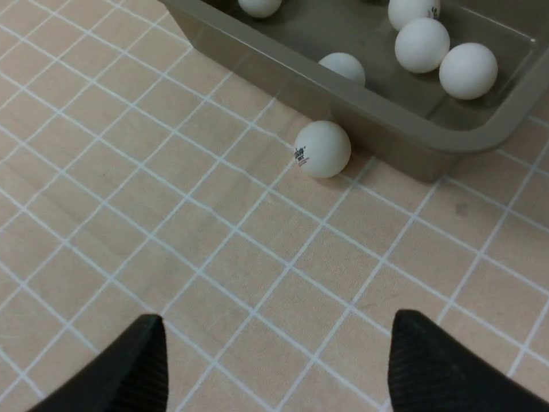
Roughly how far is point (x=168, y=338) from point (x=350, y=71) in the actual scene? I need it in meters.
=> I'd say 0.228 meters.
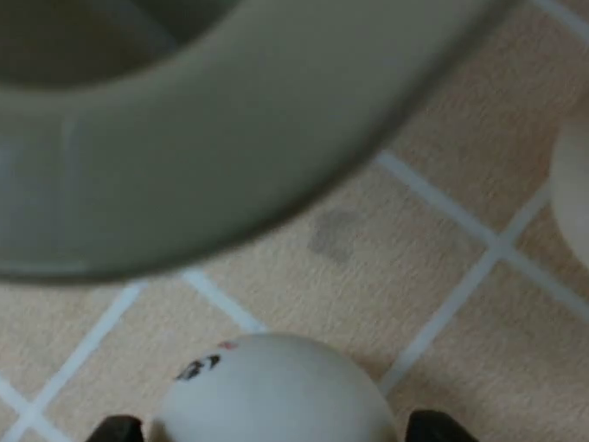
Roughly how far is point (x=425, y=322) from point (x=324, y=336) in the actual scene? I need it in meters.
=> I'd say 0.019 meters.
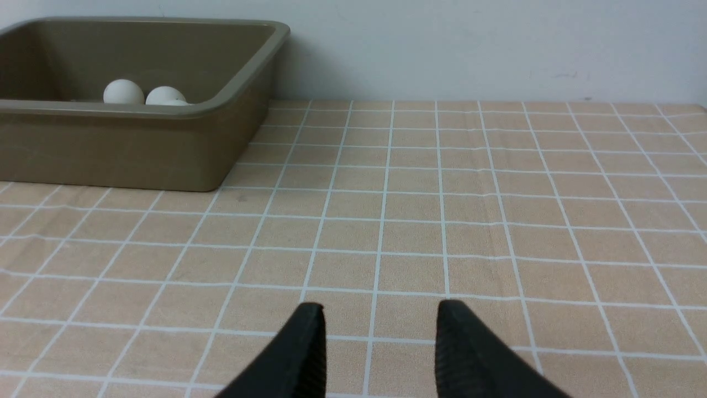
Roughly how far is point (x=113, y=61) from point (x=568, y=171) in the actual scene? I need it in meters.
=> I'd say 0.493 meters.
